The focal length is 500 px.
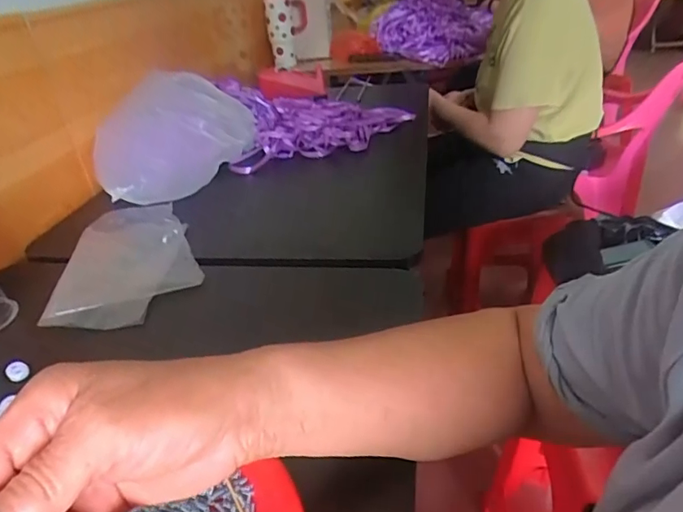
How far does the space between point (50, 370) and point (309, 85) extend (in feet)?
3.225

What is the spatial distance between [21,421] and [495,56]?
1174mm

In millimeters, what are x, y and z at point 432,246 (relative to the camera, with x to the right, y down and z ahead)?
(292, -30, 1599)

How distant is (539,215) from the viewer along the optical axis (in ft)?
3.876

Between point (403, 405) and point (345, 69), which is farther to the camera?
point (345, 69)

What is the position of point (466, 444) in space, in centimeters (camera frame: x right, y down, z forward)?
(8.0, 12.0, 31.8)

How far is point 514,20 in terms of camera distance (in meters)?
1.090

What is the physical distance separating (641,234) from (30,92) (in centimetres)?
105.1

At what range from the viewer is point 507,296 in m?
1.777

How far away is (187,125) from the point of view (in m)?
0.706

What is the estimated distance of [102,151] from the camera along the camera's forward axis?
0.710 meters

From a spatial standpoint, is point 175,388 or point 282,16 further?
point 282,16

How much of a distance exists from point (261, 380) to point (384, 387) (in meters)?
0.075

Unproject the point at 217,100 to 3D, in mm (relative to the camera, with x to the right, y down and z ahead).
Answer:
(-193, -243, 775)

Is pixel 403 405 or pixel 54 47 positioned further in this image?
pixel 54 47

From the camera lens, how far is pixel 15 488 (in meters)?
0.186

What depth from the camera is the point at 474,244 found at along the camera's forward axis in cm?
126.1

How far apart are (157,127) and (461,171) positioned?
0.779 meters

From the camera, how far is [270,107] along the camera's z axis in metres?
0.896

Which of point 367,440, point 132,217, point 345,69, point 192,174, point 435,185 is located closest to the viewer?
point 367,440

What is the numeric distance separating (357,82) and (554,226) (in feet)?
2.005

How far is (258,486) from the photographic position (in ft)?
0.972

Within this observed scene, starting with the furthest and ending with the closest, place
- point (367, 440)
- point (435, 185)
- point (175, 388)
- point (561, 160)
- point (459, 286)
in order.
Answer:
point (459, 286), point (435, 185), point (561, 160), point (367, 440), point (175, 388)
